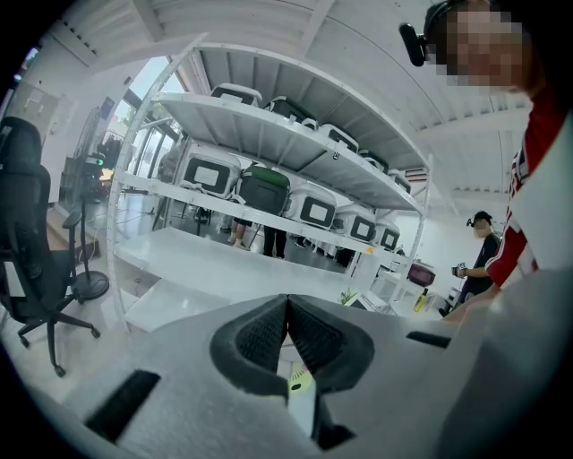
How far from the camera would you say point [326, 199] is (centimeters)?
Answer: 81
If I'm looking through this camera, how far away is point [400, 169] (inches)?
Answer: 42
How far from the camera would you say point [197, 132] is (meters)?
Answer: 0.74
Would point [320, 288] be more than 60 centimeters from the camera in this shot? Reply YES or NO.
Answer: YES
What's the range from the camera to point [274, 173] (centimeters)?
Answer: 75
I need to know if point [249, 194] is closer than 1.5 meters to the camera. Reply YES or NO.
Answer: YES
